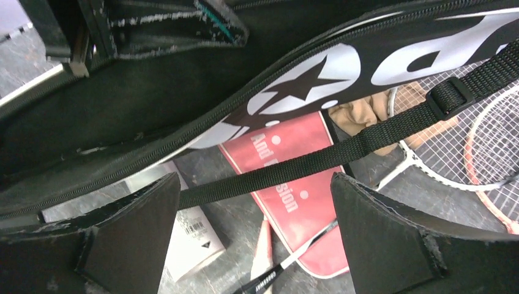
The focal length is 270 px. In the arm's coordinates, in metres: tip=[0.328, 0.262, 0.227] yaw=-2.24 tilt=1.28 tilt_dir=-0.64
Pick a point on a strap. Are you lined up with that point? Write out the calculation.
Strap: at (456, 93)
Spot straight below the gripper: (269, 219)
Offset right in the image ≈ 0.113 m
Offset up in the image ≈ 0.042 m
Image right, in the arm's axes = (cos(yaw), sin(yaw)) = (cos(-2.24), sin(-2.24)) = (-0.620, -0.784)
Image up, in the arm's axes = (-sin(yaw), cos(yaw)) = (0.784, -0.620)
Move = offset right × image right + offset up × image up = 0.113 × (-0.620, -0.784) + 0.042 × (0.784, -0.620) = (-0.037, -0.115) m
New position = tip + move = (0.328, 0.262) + (-0.037, -0.115) = (0.291, 0.147) m
Distance to move = √((-0.037)² + (-0.115)²) = 0.121 m
Lined up (within 0.02 m)? 0.121 ≥ 0.02, so no
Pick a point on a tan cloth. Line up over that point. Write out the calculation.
Tan cloth: at (359, 113)
Spot straight below the gripper: (269, 219)
Offset right in the image ≈ 0.122 m
Offset up in the image ≈ 0.135 m
Image right, in the arm's axes = (cos(yaw), sin(yaw)) = (cos(-2.24), sin(-2.24)) = (-0.620, -0.784)
Image up, in the arm's axes = (-sin(yaw), cos(yaw)) = (0.784, -0.620)
Move = offset right × image right + offset up × image up = 0.122 × (-0.620, -0.784) + 0.135 × (0.784, -0.620) = (0.030, -0.179) m
New position = tip + move = (0.328, 0.262) + (0.030, -0.179) = (0.358, 0.083) m
Distance to move = √(0.030² + (-0.179)²) = 0.181 m
Lined up already (within 0.02 m)? 0.181 ≥ 0.02, so no
